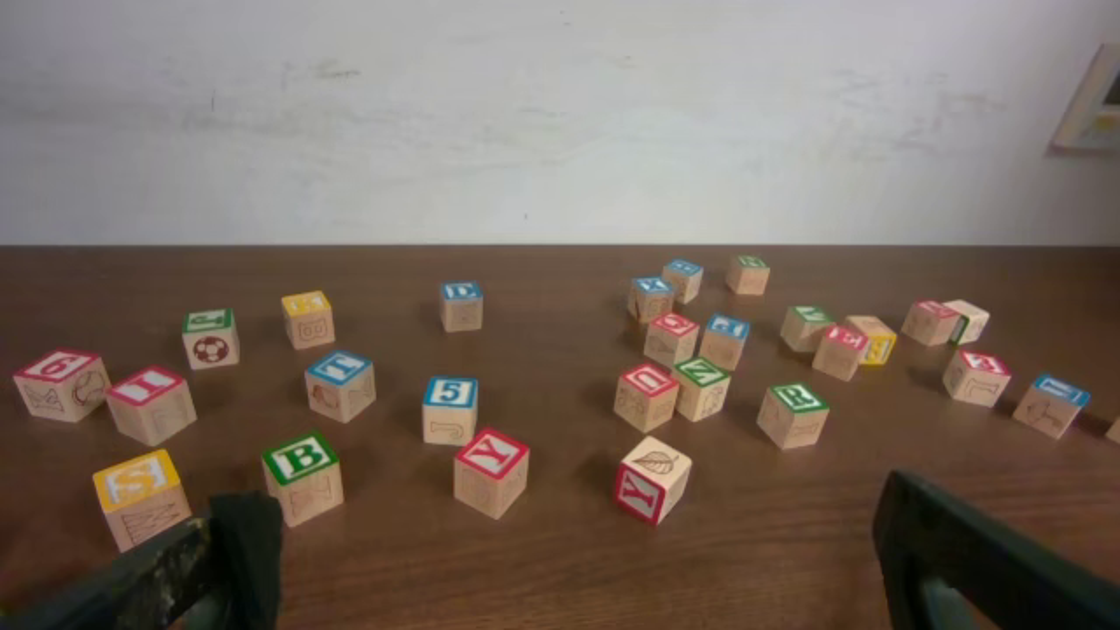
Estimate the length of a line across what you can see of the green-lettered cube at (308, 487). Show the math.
True size: about 4.0 cm
Opposite edges: (289, 444), (321, 514)
Size in pixels = sqrt((321 - 289)^2 + (514 - 444)^2) = 77 px
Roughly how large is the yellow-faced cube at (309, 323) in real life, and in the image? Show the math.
True size: about 3.8 cm
Opposite edges: (304, 294), (313, 344)
Size in pixels = sqrt((313 - 304)^2 + (344 - 294)^2) = 51 px
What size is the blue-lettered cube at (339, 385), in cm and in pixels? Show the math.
True size: about 4.7 cm
Opposite edges: (337, 350), (343, 422)
Size in pixels = sqrt((343 - 337)^2 + (422 - 350)^2) = 72 px
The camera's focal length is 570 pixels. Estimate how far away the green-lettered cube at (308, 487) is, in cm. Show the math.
Depth = focal length * true size / size in pixels = 570 * 4.0 / 77 = 29.6 cm
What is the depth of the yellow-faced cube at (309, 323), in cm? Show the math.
Depth = focal length * true size / size in pixels = 570 * 3.8 / 51 = 42.5 cm
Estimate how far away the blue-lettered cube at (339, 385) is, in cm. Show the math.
Depth = focal length * true size / size in pixels = 570 * 4.7 / 72 = 37.2 cm
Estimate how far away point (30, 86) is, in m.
0.47
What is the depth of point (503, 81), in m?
0.55
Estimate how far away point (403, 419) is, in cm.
37.1
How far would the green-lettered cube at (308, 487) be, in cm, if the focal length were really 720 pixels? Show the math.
Depth = focal length * true size / size in pixels = 720 * 4.0 / 77 = 37.4 cm
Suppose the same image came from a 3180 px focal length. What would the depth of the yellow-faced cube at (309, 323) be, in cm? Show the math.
Depth = focal length * true size / size in pixels = 3180 * 3.8 / 51 = 236.9 cm
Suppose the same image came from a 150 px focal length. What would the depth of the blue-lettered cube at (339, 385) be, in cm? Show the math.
Depth = focal length * true size / size in pixels = 150 * 4.7 / 72 = 9.8 cm
